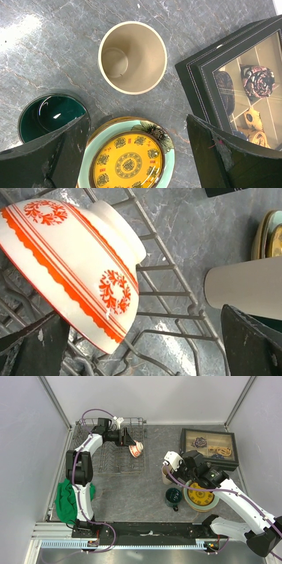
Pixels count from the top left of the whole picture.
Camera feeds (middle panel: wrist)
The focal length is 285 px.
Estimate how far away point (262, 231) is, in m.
0.491
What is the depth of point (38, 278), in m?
0.128
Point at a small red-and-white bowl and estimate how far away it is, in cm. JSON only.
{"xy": [68, 265], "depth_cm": 13.6}
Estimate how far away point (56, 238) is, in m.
0.137
